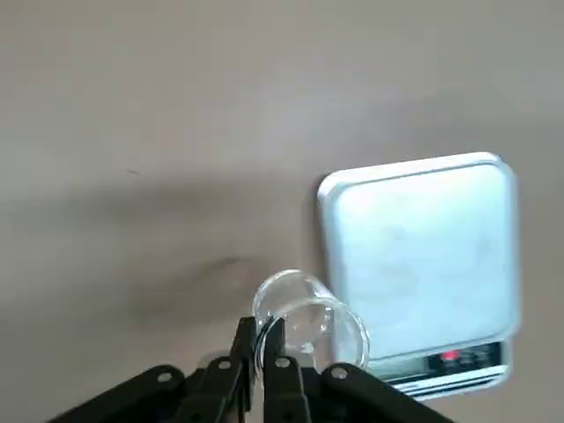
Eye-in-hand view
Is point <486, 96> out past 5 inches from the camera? Yes
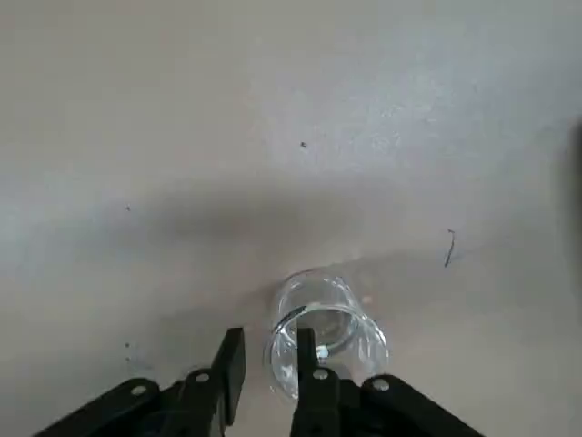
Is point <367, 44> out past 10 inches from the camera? No
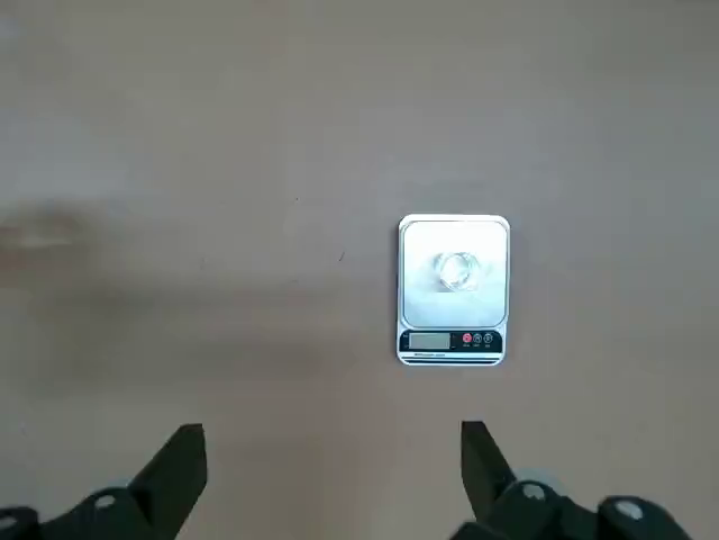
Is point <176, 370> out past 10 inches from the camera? Yes
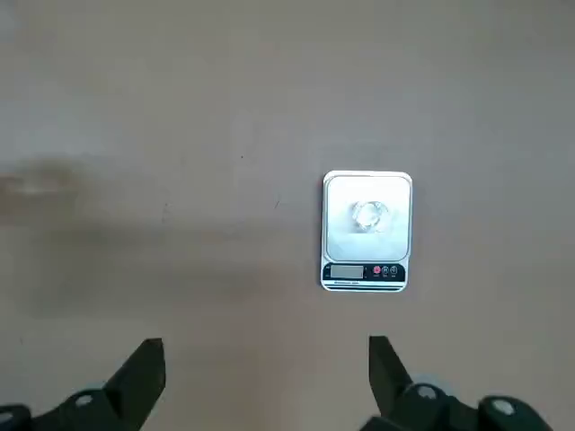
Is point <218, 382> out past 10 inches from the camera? Yes
